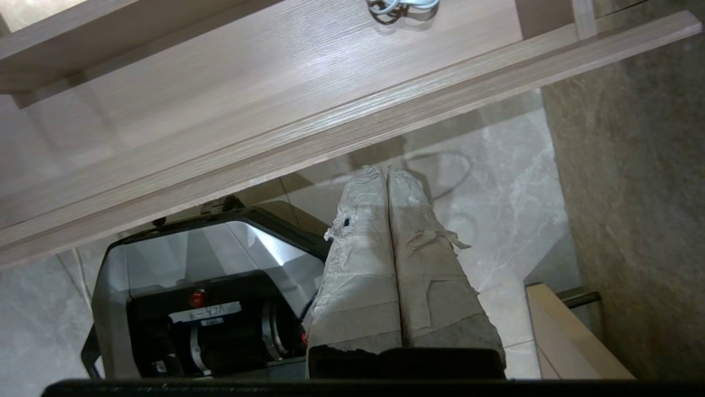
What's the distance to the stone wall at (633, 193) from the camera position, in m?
0.54 metres
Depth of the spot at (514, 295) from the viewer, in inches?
34 inches
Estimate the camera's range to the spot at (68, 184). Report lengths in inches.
21 inches
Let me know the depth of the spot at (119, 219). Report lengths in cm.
33 centimetres
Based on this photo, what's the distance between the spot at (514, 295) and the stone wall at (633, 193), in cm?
39 centimetres
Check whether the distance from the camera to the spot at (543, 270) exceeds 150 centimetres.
no
